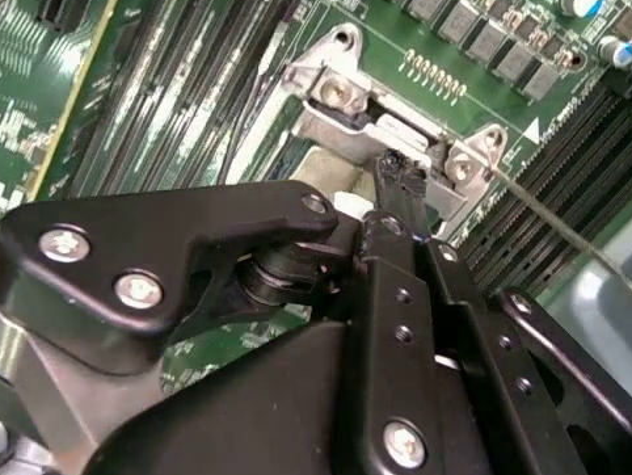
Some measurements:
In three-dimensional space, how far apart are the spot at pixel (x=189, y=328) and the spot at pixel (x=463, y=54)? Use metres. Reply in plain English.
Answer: Straight-line distance, the spot at pixel (x=189, y=328) to the spot at pixel (x=463, y=54): 0.107 m.
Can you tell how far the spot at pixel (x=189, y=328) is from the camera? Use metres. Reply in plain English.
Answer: In camera coordinates, the spot at pixel (x=189, y=328) has a depth of 0.099 m.
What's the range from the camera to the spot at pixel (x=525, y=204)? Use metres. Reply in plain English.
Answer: From the look of it, the spot at pixel (x=525, y=204) is 0.168 m from the camera.
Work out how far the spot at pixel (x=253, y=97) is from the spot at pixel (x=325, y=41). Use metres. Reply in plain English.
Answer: The estimated distance from the spot at pixel (x=325, y=41) to the spot at pixel (x=253, y=97) is 0.026 m.
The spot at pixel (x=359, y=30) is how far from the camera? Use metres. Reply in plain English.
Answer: In this image, the depth of the spot at pixel (x=359, y=30) is roughly 0.142 m.
